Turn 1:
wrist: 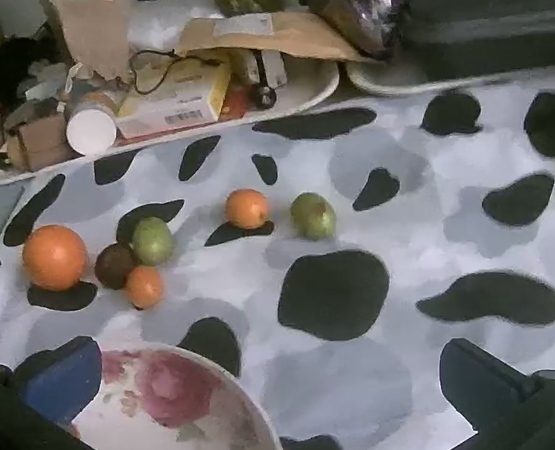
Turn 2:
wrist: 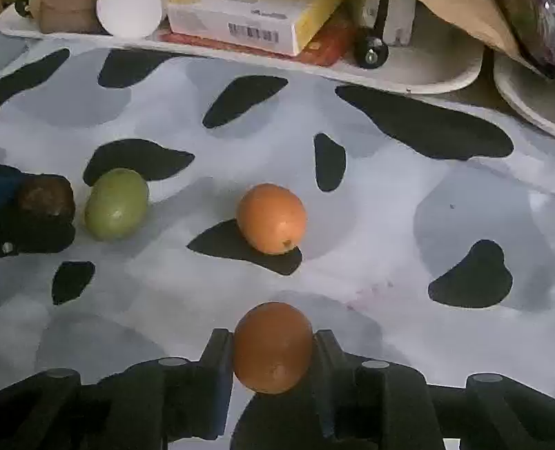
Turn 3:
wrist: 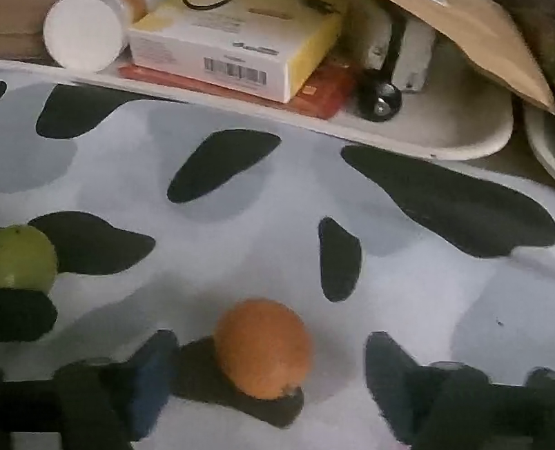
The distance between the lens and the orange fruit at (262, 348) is 0.155m.
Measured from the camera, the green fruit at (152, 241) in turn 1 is 0.372m away.
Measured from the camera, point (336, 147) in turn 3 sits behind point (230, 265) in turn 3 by 0.044m.
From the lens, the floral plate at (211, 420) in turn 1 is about 0.259m away.
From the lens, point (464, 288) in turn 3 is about 0.187m away.
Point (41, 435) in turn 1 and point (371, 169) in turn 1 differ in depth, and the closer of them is point (41, 435) in turn 1.
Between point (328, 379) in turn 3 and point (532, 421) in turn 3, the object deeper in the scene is point (328, 379) in turn 3.
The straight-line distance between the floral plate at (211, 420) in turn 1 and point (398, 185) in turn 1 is 0.210m.
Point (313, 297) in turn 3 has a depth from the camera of 0.187m.
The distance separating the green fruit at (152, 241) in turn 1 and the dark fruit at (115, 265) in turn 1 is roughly 0.033m.
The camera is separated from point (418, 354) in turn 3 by 0.174m.
